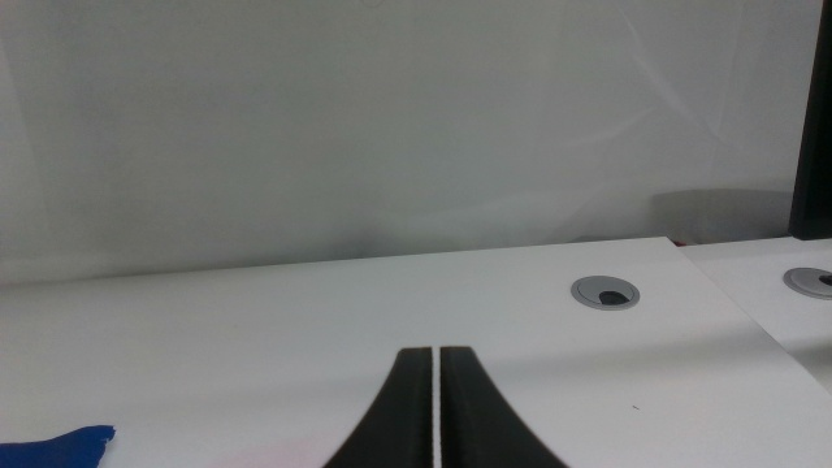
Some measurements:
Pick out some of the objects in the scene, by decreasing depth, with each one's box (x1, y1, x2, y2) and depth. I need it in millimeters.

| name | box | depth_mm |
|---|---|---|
| gray cable grommet | [783, 268, 832, 300] | 544 |
| gray cable grommet | [571, 276, 640, 311] | 518 |
| black monitor | [789, 0, 832, 239] | 424 |

